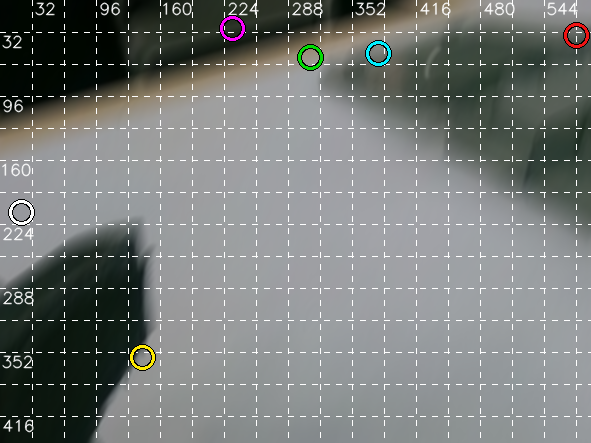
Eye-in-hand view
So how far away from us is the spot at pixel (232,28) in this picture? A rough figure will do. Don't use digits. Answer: One hundred fifty-four centimetres
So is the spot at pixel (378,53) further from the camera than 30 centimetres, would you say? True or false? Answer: True
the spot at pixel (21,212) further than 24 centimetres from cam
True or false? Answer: True
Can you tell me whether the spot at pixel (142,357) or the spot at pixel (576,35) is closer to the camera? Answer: The spot at pixel (142,357)
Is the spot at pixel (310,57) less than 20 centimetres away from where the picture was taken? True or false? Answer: False
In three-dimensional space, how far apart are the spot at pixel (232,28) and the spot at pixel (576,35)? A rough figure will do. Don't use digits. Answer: One hundred twenty-six centimetres
